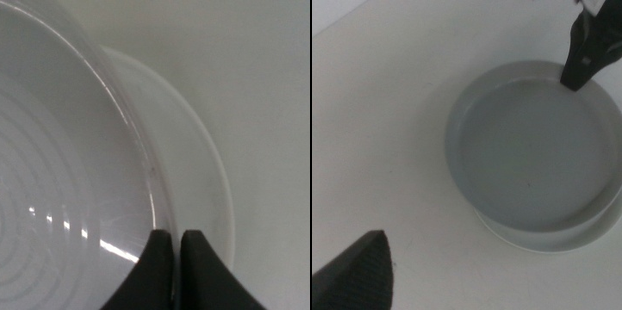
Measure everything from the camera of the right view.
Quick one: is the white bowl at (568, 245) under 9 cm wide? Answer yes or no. No
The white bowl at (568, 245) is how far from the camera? 41.7 cm
